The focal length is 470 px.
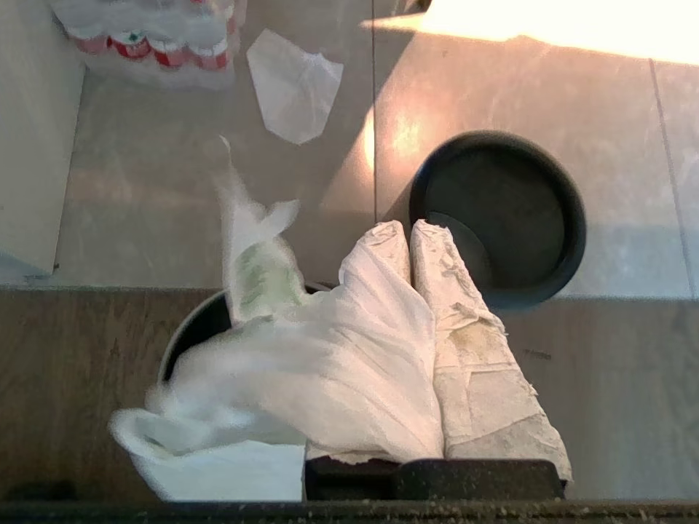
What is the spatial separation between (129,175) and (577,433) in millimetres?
888

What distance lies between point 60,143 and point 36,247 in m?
0.179

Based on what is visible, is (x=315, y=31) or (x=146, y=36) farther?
(x=315, y=31)

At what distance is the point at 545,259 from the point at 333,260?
369mm

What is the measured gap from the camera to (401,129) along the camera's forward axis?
2.943 feet

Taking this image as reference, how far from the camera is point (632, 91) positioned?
0.990m

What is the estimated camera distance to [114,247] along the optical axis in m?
0.781

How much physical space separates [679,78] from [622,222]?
40.1cm

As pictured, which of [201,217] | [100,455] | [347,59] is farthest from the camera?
[347,59]

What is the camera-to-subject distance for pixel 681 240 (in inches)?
35.80

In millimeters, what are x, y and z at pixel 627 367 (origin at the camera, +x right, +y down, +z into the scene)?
(503, 192, 830)

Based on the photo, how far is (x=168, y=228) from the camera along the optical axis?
2.620 ft

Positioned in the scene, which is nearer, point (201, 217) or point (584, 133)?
point (201, 217)

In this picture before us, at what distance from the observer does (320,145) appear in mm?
869

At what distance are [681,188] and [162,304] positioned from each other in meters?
1.027

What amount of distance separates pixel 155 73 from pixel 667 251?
3.324 ft

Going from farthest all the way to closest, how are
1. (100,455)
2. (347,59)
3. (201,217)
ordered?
(347,59)
(201,217)
(100,455)

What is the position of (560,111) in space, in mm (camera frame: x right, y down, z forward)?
(434, -310, 954)

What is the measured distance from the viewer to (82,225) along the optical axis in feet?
2.572

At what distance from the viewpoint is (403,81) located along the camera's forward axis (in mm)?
926

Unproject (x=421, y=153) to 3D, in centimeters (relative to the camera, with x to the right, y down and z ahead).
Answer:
(13.6, -20.5, 88.8)

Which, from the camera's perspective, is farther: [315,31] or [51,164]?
[315,31]

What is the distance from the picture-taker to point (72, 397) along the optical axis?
0.718m
